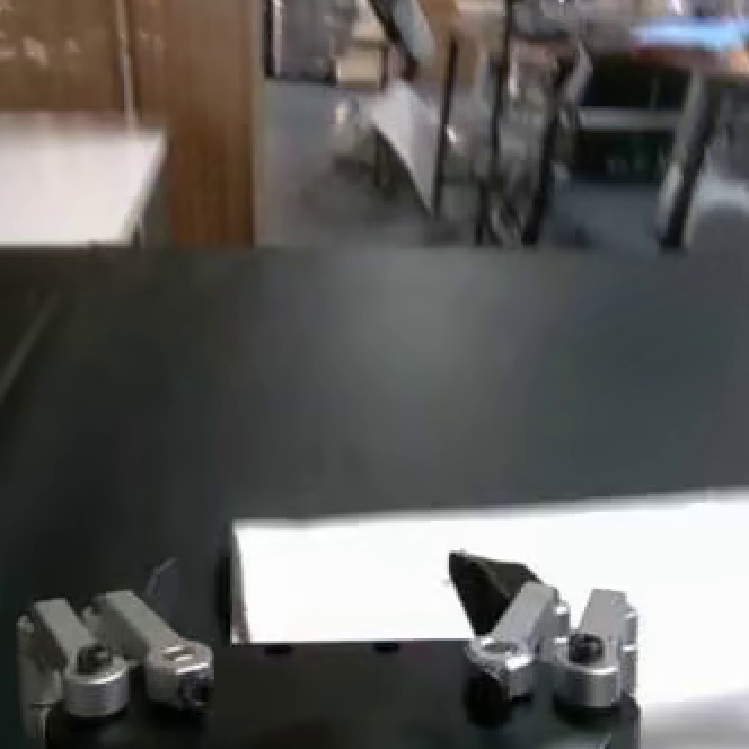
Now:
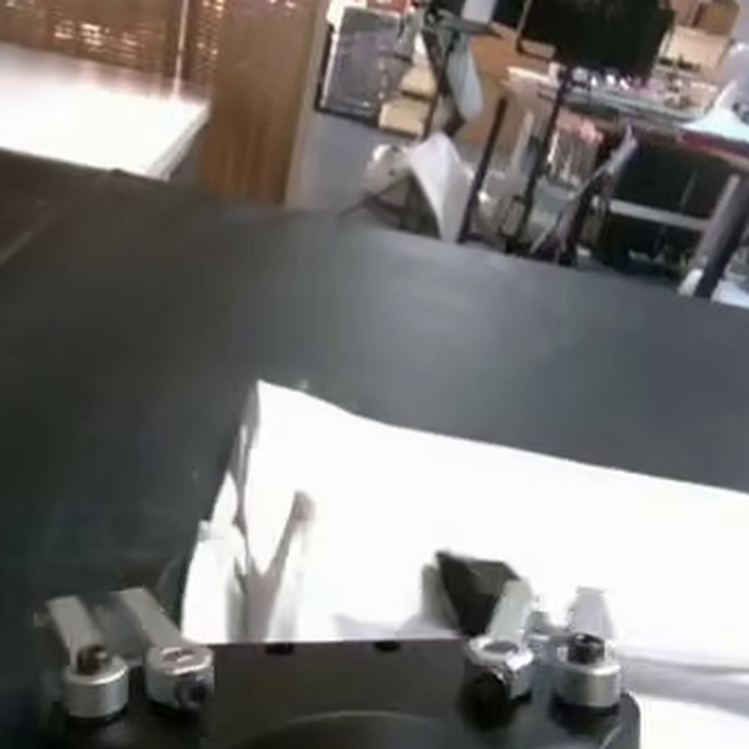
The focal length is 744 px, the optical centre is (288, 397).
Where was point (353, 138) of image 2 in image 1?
[312, 102]
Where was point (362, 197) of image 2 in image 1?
[332, 160]
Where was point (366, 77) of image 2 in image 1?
[314, 38]
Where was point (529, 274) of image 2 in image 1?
[497, 269]
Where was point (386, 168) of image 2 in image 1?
[351, 126]
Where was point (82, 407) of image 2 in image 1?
[114, 513]
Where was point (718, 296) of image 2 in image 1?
[699, 195]
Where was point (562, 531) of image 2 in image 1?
[546, 545]
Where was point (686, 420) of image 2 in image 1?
[654, 397]
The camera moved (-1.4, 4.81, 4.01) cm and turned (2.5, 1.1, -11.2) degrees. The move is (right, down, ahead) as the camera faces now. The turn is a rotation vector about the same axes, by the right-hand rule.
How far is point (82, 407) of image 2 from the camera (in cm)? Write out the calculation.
Same point in image 1: (114, 513)
Lens distortion: small
Corrected for the turn = (114, 513) rotated by (-2.5, -1.1, 11.2) degrees = (75, 509)
Shift in y = 509 − 407 = 102 px
Pixels from centre = 509 − 397 = 112 px
Depth = (focal length × move down − pixels from centre × move ahead) / shift = (744 × 4.81 − 112 × 4.01) / 102 = (3578.64 − 449.12) / 102 = 3129.52 / 102 = 30.7 cm
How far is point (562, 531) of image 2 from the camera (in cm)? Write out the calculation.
Same point in image 1: (546, 545)
Lens distortion: small
Corrected for the turn = (546, 545) rotated by (-2.5, -1.1, 11.2) degrees = (496, 624)
Shift in y = 624 − 531 = 93 px
Pixels from centre = 624 − 397 = 227 px
Depth = (focal length × move down − pixels from centre × move ahead) / shift = (744 × 4.81 − 227 × 4.01) / 93 = (3578.64 − 910.27) / 93 = 2668.37 / 93 = 28.7 cm
